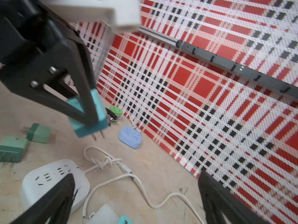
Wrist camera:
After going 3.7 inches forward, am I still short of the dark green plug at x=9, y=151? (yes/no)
yes

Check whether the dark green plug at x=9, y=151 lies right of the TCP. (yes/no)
no

